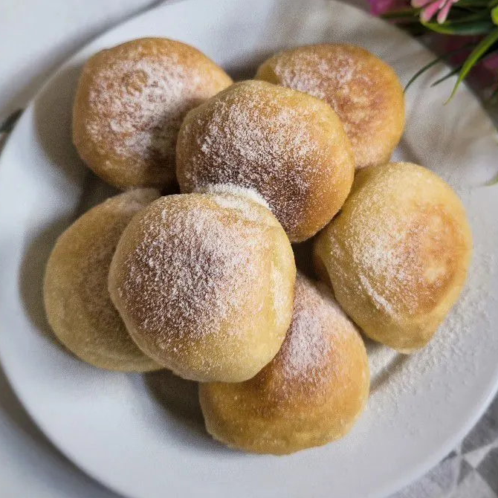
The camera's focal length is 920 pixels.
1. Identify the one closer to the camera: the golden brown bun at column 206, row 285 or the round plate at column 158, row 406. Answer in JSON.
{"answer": "golden brown bun"}
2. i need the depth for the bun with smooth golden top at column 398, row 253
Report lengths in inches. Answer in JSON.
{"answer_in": 15.4}
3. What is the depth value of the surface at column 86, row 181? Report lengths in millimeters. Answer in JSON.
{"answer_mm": 439}
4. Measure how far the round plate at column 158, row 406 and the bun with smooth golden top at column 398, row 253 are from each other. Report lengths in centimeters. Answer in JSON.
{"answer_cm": 13.0}
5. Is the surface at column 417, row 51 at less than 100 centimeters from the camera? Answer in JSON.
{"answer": true}
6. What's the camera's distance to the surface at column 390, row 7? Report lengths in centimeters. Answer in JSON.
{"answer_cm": 44.2}
